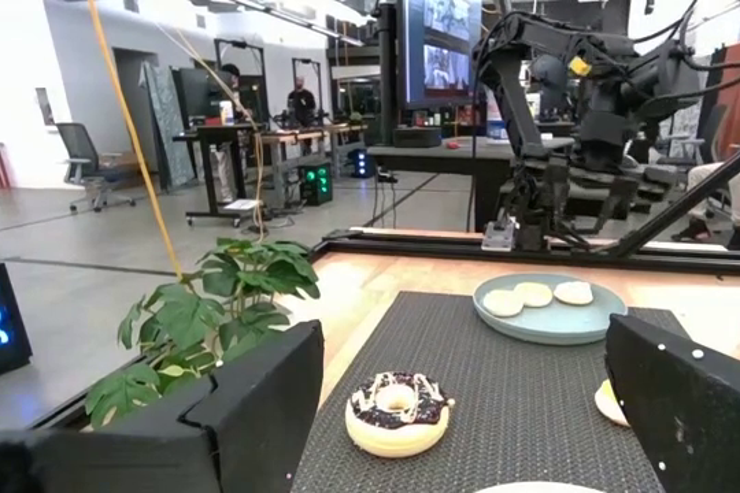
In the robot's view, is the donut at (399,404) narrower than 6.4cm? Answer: No.
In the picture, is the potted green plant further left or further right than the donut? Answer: Left.
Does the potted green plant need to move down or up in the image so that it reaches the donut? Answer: Down.
